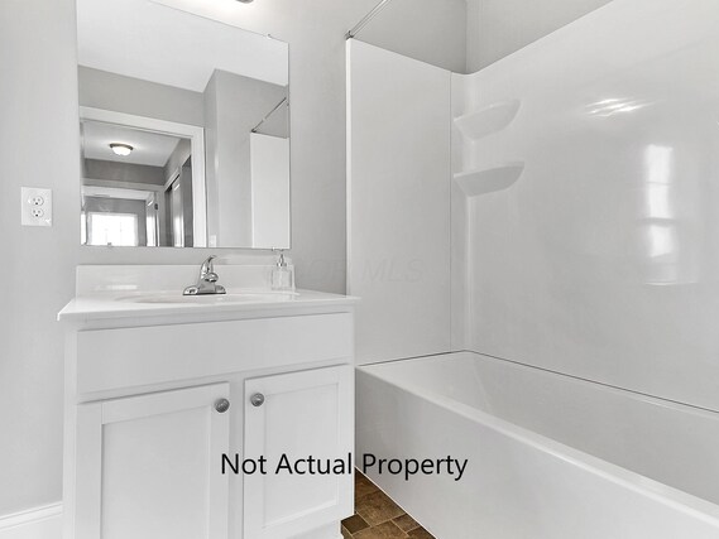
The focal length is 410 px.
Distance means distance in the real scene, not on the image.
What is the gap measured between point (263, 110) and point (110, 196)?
71cm

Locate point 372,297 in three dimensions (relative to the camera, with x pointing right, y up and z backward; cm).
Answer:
(6, -14, -199)

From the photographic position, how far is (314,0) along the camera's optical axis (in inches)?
72.8

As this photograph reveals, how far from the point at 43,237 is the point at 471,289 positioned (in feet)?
6.50

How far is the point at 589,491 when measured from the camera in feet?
3.25

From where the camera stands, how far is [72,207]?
1360mm

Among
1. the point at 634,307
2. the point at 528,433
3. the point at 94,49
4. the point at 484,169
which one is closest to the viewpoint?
the point at 528,433

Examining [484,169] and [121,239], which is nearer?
[121,239]

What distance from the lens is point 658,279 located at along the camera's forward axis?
63.2 inches

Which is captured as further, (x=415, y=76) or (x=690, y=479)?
(x=415, y=76)

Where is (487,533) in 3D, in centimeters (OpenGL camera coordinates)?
(38, -79, -124)

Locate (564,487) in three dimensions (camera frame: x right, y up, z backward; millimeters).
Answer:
(512, -549, -1045)

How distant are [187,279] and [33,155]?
2.07 ft

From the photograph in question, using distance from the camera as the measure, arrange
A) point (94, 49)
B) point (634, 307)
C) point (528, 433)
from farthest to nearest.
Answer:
point (634, 307) > point (94, 49) > point (528, 433)

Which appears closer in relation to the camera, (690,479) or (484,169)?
(690,479)

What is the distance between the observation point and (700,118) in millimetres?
1490

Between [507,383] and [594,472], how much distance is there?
113 cm

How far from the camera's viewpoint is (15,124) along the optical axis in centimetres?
127

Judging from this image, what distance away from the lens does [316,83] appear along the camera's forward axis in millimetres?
1862

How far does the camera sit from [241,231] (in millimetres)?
1672

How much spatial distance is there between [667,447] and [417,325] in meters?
1.08

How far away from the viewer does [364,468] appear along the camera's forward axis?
6.04 feet

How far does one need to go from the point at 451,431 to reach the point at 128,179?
57.1 inches
